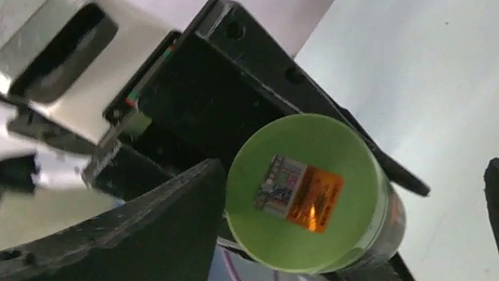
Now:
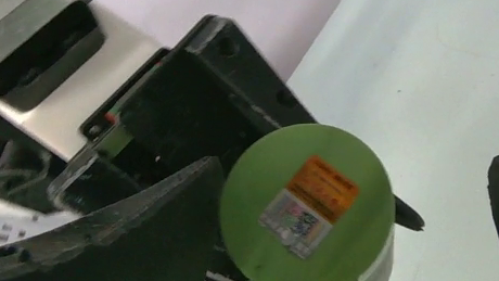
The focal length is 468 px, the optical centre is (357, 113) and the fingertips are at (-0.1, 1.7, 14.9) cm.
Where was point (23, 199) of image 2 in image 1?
[60, 146]
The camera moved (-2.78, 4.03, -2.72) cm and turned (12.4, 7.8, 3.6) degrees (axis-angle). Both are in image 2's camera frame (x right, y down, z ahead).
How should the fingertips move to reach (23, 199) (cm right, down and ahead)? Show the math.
Same point in image 1: (60, 146)
Lens distortion: small
Corrected for the turn = (60, 146) rotated by (-12.4, -7.8, -3.6) degrees = (-50, 285)
Shift in y = 285 - 199 = 86 px
Pixels from centre = 285 - 113 = 172 px
Depth = (focal length * move down - pixels from centre * move ahead) / shift = (468 * 4.03 - 172 * (-2.72)) / 86 = (1886.04 - (-467.84)) / 86 = 2353.88 / 86 = 27.4 cm
Right of the camera ~ -19.8 cm
Down from the camera ~ 5.1 cm
From the fingertips = (right, down, depth) - fingertips = (-19.8, 5.1, 27.4) - (-0.1, 1.7, 14.9) = (-19.7, 3.4, 12.5) cm
Between the fingers? no
